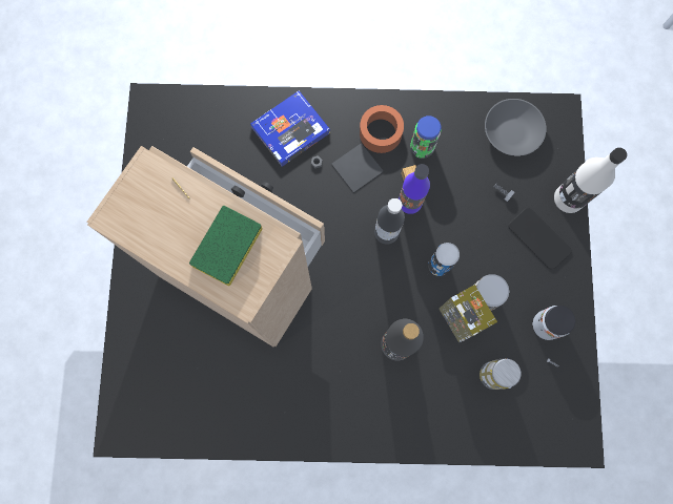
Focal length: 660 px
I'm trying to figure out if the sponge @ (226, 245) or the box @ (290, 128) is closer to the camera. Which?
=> The sponge
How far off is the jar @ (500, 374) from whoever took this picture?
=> 143 centimetres
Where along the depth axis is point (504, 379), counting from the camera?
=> 142 centimetres
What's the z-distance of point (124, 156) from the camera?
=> 167 centimetres
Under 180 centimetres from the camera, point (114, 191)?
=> Yep
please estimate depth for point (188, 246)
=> 113 centimetres
